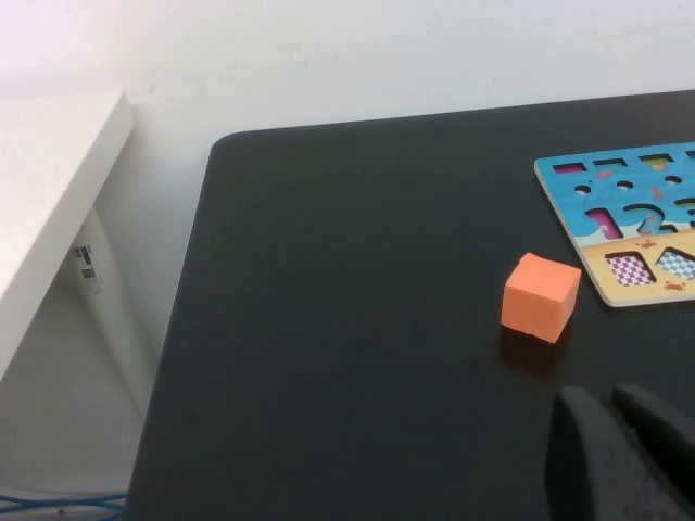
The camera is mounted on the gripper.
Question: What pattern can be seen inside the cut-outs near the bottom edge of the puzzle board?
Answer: They show a checkered pattern.

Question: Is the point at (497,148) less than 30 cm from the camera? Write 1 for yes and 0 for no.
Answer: 0

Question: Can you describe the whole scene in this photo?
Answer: A dark tabletop stands against a white wall, with an orange block and a colorful beach-themed puzzle board on its right side. Dark gripper fingers reach in from the lower right corner. On the left are part of a white table and some blue cables below it.

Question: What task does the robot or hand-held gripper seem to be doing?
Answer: It seems to be getting ready to pick up or move an item on the table.

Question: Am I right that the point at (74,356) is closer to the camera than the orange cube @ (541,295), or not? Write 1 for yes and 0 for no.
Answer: 0

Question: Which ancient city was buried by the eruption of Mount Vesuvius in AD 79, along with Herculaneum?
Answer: Pompeii

